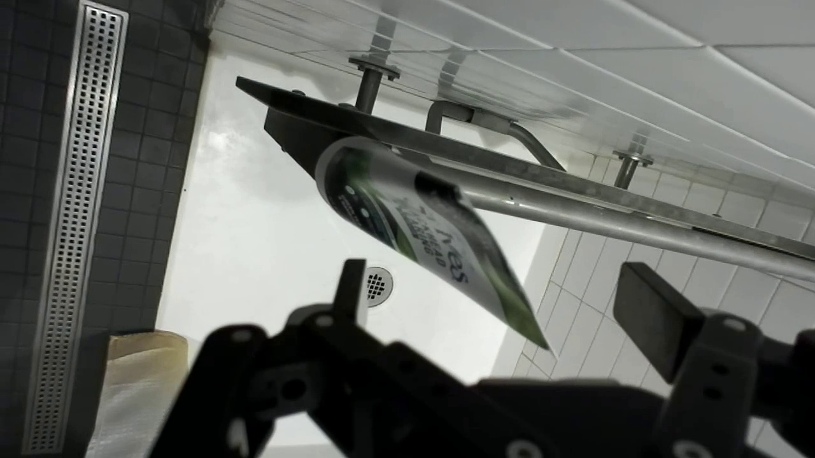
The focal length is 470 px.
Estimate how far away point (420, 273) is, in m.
1.308
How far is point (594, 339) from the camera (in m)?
1.189
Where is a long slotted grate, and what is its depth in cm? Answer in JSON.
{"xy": [100, 21], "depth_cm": 83.8}
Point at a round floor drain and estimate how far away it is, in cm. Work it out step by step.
Location: (377, 275)
Edge pixels: (379, 267), (379, 305)
Size in pixels = 305 − 267 = 38 px
Physical size ≈ 10.9 cm
Depth = focal length × physical size ÷ size in pixels = 470 × 10.9 ÷ 38 = 134.8 cm
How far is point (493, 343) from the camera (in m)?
1.503
